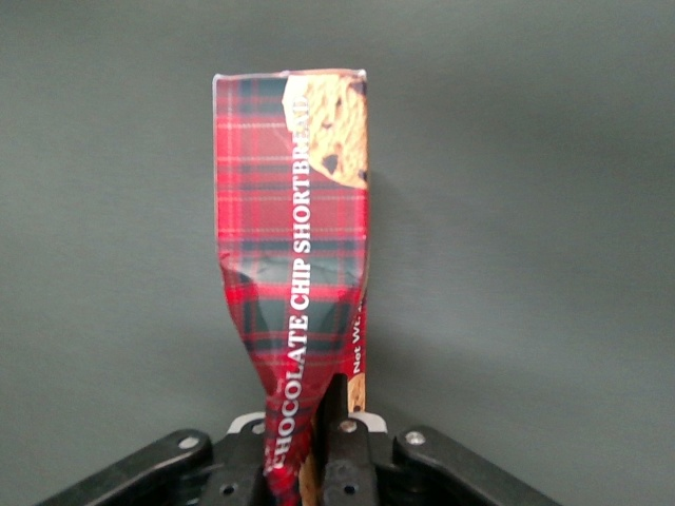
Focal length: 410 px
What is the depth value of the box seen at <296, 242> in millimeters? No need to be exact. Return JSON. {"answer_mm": 93}
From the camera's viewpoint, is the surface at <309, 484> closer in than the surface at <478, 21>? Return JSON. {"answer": true}
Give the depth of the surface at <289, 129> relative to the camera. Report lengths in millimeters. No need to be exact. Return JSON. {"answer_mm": 94}
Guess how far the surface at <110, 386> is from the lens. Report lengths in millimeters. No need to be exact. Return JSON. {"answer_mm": 204}
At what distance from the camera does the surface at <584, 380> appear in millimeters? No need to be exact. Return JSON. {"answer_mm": 189}
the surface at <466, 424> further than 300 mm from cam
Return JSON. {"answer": false}
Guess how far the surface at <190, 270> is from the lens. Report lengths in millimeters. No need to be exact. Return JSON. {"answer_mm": 208}
